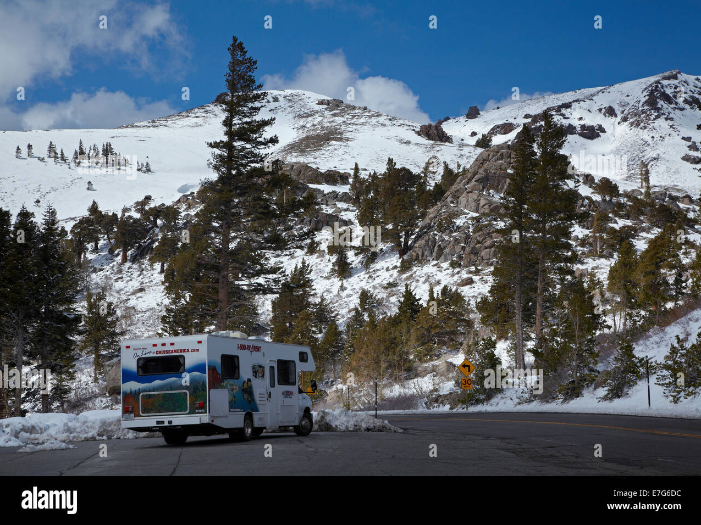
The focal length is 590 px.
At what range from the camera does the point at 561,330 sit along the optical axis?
34.7 meters

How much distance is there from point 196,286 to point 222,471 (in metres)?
25.0

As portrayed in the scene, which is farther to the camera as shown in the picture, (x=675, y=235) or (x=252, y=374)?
(x=675, y=235)

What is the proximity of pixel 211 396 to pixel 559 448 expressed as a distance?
8218 millimetres

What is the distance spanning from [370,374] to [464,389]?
17.8 metres

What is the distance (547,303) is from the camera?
42824 millimetres

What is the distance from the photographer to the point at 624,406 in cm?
2322

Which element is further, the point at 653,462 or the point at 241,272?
the point at 241,272

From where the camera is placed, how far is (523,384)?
1403 inches

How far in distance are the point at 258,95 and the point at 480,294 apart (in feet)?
124

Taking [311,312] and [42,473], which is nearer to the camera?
[42,473]

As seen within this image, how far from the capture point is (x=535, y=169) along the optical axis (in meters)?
42.4

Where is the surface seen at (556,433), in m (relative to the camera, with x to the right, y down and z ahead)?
(5.32, 4.43, 15.17)

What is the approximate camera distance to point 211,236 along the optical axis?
33.0m

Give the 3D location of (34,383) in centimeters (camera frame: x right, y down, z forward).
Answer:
(-3206, 1226, 5961)

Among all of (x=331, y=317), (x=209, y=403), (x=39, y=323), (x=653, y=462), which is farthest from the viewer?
(x=331, y=317)

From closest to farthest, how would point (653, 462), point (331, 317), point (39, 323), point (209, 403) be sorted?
point (653, 462)
point (209, 403)
point (39, 323)
point (331, 317)

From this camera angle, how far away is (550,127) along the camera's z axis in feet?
138

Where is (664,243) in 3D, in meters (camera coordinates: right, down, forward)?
(24.91, -1.50, 46.50)

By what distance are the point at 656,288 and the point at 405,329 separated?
21.0m

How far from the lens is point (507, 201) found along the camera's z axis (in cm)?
4311

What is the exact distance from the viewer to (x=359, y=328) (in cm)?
5809

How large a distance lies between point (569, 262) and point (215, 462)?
34366mm
